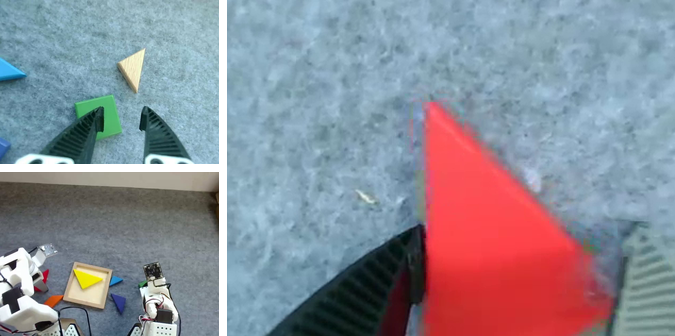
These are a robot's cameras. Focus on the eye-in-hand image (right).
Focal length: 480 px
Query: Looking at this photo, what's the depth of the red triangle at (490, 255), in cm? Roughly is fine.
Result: about 13 cm
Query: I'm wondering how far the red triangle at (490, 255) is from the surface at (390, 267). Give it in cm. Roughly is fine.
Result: about 3 cm
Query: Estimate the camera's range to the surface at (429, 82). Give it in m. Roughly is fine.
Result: about 0.13 m
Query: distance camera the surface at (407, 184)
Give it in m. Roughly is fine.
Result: about 0.14 m
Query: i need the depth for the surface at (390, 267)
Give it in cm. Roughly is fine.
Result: about 12 cm
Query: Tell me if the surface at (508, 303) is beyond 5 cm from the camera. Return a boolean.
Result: true
